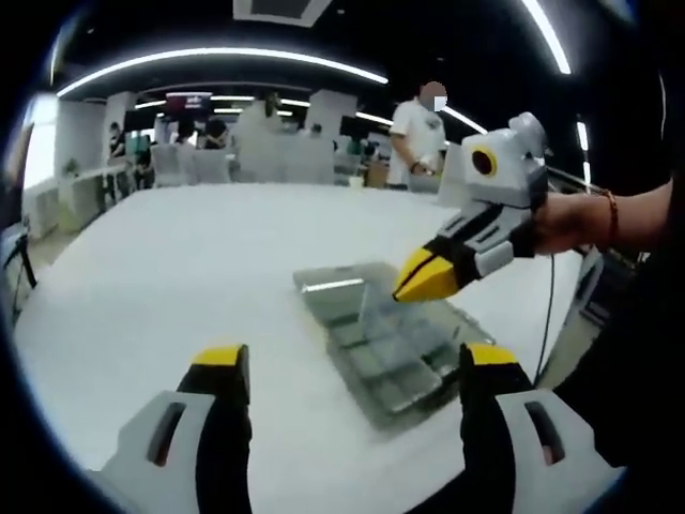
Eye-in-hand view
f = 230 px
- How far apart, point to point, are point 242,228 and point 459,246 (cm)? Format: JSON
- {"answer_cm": 49.1}
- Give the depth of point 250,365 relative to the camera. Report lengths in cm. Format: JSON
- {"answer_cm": 19.8}
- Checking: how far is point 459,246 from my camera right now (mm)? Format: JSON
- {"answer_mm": 166}
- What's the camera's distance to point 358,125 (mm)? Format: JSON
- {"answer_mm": 3728}
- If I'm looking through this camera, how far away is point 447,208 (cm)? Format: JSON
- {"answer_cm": 118.5}
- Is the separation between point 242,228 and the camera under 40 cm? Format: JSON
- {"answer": false}
